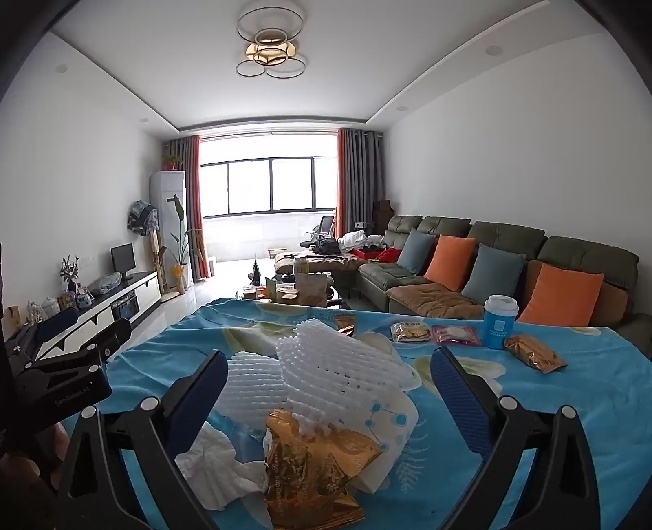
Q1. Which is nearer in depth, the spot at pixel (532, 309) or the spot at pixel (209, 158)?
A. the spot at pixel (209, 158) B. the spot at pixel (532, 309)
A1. B

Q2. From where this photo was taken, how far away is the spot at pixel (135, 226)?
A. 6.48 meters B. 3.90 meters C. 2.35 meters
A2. C

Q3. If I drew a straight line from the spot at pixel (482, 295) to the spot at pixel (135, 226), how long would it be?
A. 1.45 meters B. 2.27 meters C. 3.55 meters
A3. C

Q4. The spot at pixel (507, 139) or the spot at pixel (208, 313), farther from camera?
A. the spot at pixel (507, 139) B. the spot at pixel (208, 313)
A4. A

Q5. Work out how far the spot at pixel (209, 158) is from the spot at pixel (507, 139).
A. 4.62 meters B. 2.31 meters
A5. A

